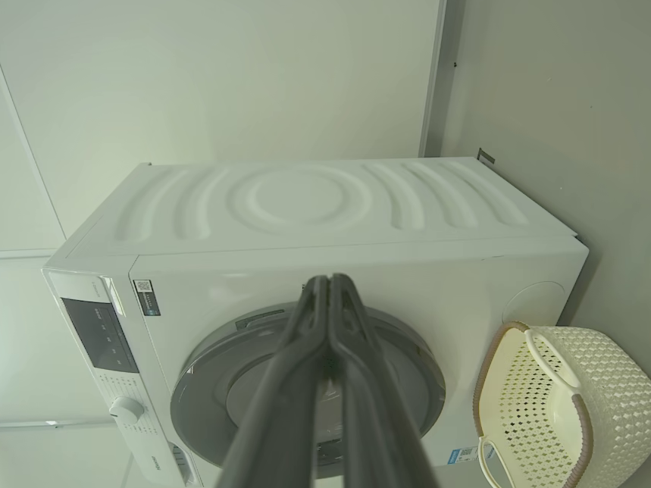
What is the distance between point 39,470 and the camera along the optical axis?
133.9cm

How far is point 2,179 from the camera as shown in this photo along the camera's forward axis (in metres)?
1.051

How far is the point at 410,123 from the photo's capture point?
42.71 inches

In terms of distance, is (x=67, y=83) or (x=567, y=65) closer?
(x=567, y=65)

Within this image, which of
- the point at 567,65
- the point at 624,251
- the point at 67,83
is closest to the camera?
the point at 624,251

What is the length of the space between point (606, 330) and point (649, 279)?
0.115 metres

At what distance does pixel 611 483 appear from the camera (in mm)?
476

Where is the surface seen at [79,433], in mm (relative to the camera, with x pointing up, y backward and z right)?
(-737, -1459, -950)

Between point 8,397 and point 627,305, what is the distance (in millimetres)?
1963

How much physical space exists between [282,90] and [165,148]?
37.3 centimetres

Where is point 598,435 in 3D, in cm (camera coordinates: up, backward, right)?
(-22.5, -42.8, 32.1)

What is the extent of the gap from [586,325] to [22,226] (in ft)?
4.749

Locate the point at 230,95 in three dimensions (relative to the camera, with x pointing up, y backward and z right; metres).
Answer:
(0.404, -1.027, -0.257)

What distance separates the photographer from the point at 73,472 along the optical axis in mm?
1336

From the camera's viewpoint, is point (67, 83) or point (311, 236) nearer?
point (311, 236)

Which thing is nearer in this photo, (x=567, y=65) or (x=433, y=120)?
(x=567, y=65)

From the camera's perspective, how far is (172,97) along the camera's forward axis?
1.016m

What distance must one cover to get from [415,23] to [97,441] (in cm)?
178.5

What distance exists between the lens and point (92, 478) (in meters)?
1.310

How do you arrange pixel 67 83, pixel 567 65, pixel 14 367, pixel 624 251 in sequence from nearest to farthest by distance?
pixel 624 251
pixel 567 65
pixel 67 83
pixel 14 367

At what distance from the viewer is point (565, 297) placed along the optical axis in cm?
60.0

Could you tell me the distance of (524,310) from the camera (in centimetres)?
61.0

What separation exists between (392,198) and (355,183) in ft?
0.275
